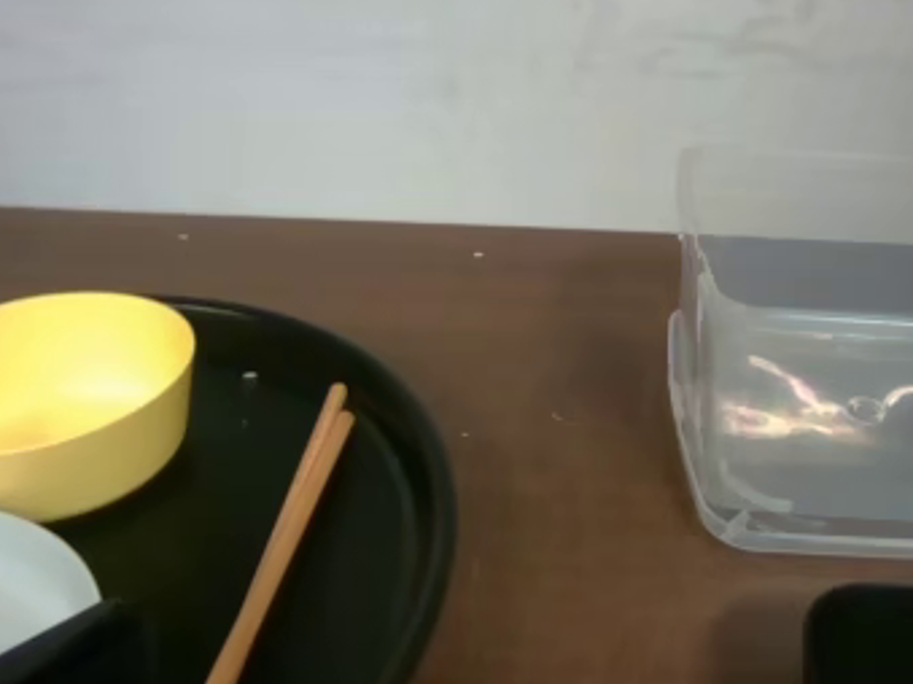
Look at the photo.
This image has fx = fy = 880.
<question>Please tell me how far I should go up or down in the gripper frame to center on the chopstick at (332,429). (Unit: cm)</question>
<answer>It's 12.9 cm down in the gripper's frame.</answer>
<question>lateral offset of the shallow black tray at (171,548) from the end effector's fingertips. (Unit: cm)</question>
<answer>Close to 15.3 cm left.</answer>
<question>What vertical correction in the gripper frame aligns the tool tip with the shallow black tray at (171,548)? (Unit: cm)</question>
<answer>Move 14.4 cm down.</answer>
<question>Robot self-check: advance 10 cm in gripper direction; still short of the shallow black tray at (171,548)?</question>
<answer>yes</answer>
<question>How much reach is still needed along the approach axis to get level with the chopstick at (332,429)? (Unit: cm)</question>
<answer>25.9 cm along the approach axis.</answer>
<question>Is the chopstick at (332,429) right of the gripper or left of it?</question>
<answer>Left, as far as I can tell.</answer>
